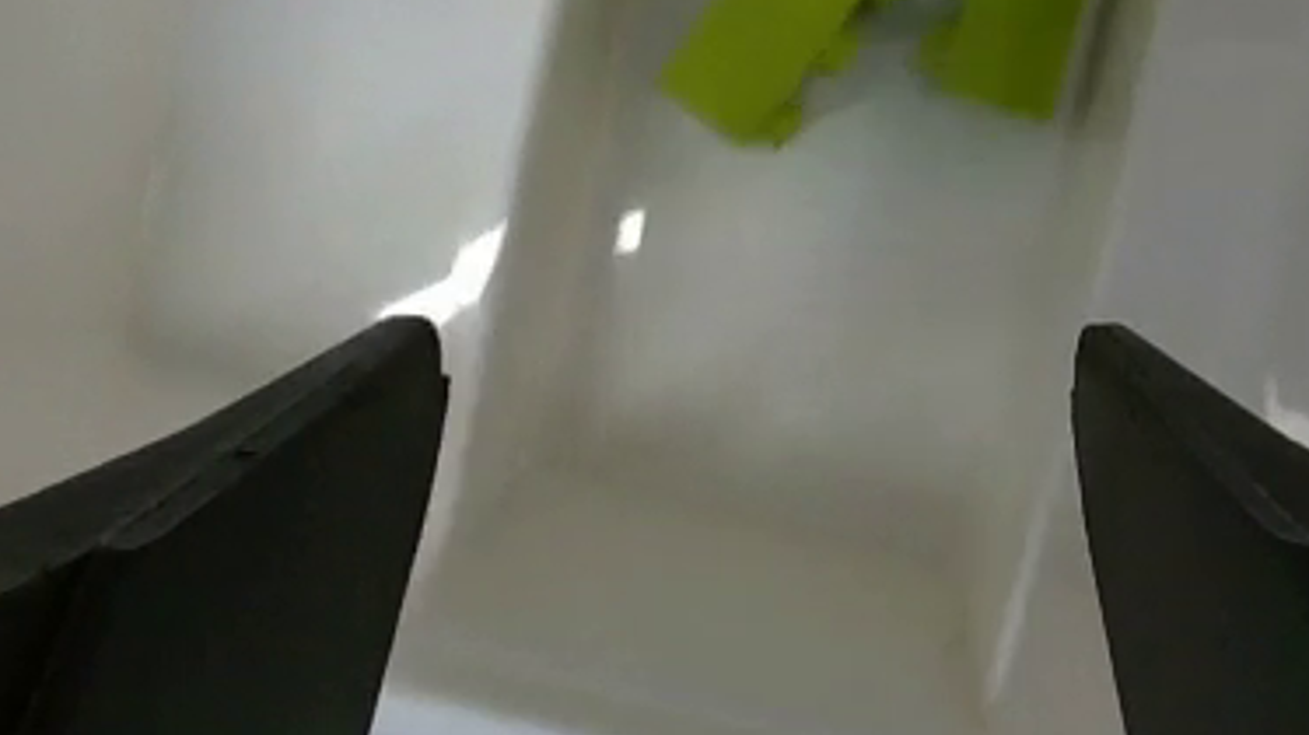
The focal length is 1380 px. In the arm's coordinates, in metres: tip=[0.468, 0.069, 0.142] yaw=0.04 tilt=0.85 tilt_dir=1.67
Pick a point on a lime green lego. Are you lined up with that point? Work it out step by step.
Lime green lego: pixel (768, 33)
Going straight down, the gripper lands at: (822, 267)
Error right in the image: about -0.006 m
Error up in the image: about 0.041 m
Image right, in the arm's axes = (cos(yaw), sin(yaw)) = (cos(0.04), sin(0.04)) = (0.999, 0.040)
Image up, in the arm's axes = (-sin(yaw), cos(yaw)) = (-0.040, 0.999)
Move = error right * image right + error up * image up = -0.006 * (0.999, 0.040) + 0.041 * (-0.040, 0.999) = (-0.008, 0.041) m
New position = tip + move = (0.468, 0.069) + (-0.008, 0.041) = (0.460, 0.110) m
Length of the move = sqrt((-0.008)^2 + 0.041^2) = 0.042 m
Lined up (within 0.02 m)? 0.042 >= 0.02, so no
